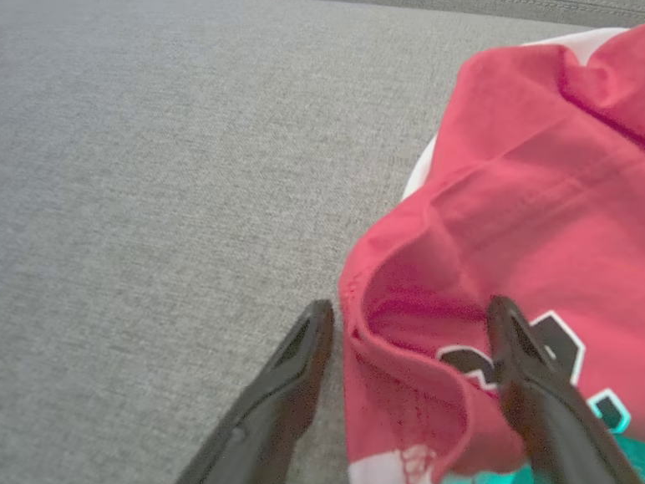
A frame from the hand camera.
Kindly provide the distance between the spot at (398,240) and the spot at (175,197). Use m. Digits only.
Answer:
0.084
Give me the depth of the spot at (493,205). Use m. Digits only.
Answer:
0.103
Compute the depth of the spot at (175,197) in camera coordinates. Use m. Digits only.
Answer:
0.150
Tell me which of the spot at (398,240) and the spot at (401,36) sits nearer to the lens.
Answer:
spot at (398,240)
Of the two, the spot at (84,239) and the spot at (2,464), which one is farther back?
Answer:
spot at (84,239)
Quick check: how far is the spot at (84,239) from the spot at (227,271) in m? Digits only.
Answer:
0.050
